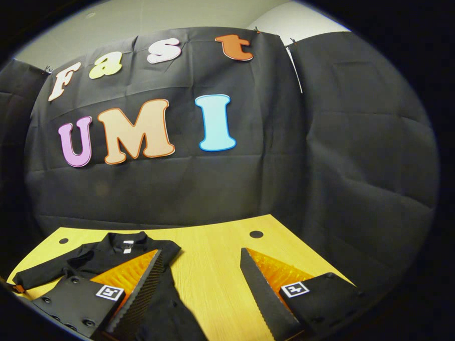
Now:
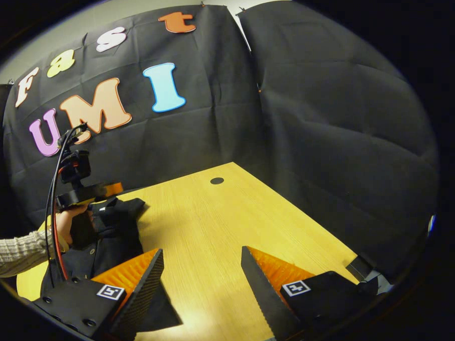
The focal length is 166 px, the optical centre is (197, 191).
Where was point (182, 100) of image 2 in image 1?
[232, 142]
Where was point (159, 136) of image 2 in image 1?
[202, 176]
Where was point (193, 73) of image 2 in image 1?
[248, 112]
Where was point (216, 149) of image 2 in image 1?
[256, 201]
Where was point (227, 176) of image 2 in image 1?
[267, 230]
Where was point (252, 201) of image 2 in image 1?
[296, 263]
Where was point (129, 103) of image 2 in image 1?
[175, 132]
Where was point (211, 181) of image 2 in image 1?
[250, 233]
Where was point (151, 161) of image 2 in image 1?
[187, 202]
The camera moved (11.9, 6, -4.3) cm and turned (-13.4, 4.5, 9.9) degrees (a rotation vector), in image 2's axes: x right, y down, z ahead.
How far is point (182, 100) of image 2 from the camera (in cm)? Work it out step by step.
Same point in image 1: (232, 142)
Lens distortion: too large to triangulate
Depth ≈ 66.7 cm
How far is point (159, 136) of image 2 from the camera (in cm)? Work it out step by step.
Same point in image 1: (202, 176)
Lens distortion: too large to triangulate
Depth ≈ 73.4 cm
